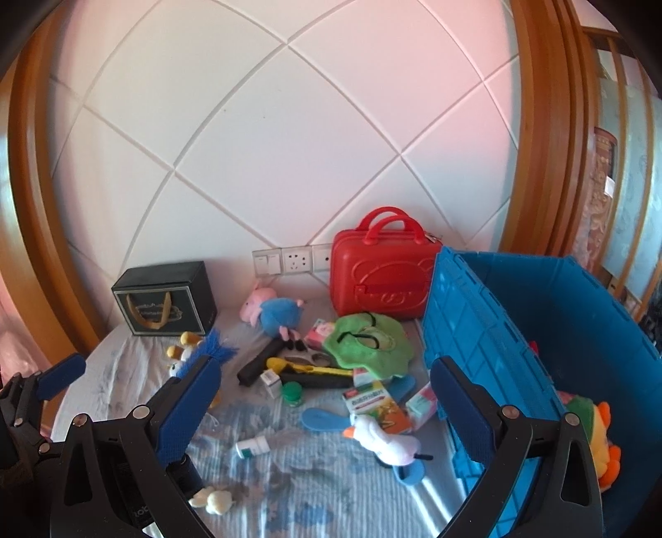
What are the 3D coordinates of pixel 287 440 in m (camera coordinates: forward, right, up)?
(0.422, -0.074, -0.304)

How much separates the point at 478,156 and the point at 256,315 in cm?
83.7

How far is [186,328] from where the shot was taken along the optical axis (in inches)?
24.70

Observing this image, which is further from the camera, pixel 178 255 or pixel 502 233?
pixel 502 233

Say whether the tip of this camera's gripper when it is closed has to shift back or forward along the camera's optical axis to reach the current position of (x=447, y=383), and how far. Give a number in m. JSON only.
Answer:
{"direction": "back", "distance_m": 0.033}

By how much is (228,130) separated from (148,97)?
258mm

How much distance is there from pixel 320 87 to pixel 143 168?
19.62 inches

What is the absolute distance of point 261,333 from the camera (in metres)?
0.666

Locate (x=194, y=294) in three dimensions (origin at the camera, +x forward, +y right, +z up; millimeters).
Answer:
(584, -333, -30)

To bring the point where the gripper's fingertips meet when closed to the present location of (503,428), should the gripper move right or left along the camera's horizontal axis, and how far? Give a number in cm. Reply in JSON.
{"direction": "right", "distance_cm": 5.9}

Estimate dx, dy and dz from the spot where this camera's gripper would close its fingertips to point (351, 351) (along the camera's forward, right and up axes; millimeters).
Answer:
(400, 54, -110)

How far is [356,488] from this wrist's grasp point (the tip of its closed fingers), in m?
0.388

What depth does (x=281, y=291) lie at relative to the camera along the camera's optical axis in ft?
2.511

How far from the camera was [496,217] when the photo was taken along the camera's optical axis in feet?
2.565

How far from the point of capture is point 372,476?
0.355 m

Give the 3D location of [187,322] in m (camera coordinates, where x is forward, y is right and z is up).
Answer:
(0.615, -0.377, -0.107)

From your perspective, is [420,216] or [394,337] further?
[420,216]

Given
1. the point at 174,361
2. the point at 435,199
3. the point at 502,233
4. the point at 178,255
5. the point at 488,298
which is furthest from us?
the point at 502,233

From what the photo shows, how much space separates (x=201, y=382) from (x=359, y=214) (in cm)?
66.0

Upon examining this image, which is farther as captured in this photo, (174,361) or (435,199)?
(435,199)

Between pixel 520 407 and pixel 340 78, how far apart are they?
0.720m

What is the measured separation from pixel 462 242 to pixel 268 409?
0.808 m

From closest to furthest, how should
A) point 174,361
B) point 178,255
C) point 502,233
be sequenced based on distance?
point 174,361, point 178,255, point 502,233

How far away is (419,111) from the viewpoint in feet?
1.812

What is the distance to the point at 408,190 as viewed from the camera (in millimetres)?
678

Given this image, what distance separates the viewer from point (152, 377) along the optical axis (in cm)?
51.0

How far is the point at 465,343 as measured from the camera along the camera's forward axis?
32.2cm
